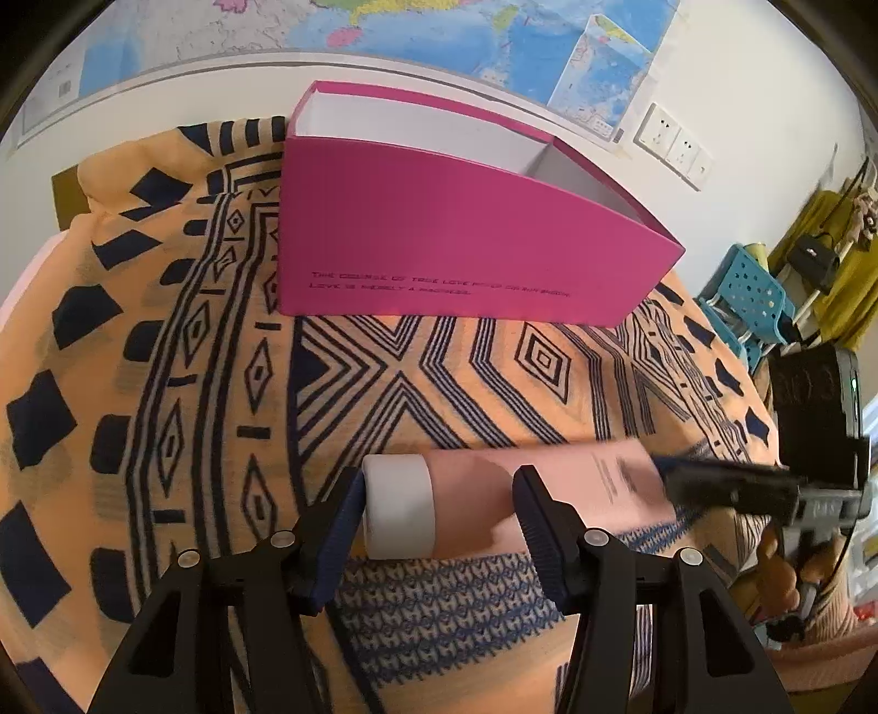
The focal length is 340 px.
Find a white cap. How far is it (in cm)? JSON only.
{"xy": [400, 519], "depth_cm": 11.0}
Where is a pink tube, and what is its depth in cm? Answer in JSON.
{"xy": [434, 504], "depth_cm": 11.3}
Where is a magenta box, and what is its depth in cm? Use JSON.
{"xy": [418, 204], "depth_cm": 14.3}
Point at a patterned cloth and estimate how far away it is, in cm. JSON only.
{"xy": [175, 415], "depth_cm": 12.3}
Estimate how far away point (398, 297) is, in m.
0.195
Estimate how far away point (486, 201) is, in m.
0.149
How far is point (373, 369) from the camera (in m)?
0.177
